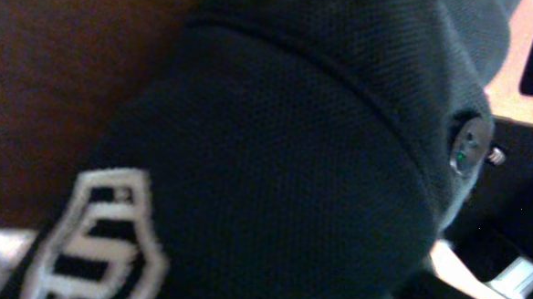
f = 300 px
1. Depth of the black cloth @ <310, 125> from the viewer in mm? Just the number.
64
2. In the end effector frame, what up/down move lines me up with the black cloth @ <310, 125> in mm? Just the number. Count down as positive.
-47
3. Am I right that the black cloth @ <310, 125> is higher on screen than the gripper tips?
yes
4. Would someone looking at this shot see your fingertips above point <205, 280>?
yes
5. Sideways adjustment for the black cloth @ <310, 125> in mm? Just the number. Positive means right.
15
